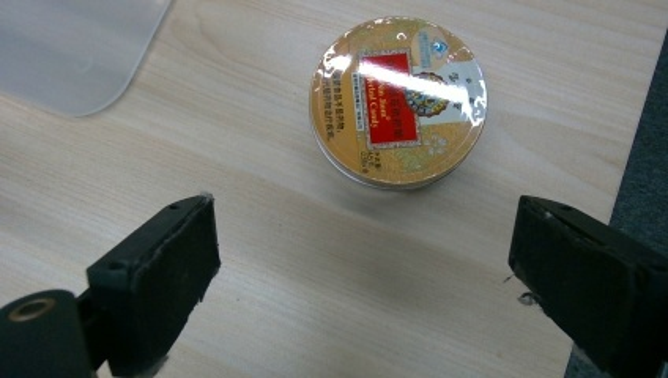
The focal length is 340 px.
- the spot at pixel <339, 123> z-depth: 0.133m
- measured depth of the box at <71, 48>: 0.173m
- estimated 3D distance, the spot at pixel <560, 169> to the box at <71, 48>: 0.244m
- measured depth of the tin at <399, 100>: 0.133m
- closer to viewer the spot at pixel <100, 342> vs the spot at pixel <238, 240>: The spot at pixel <100, 342>
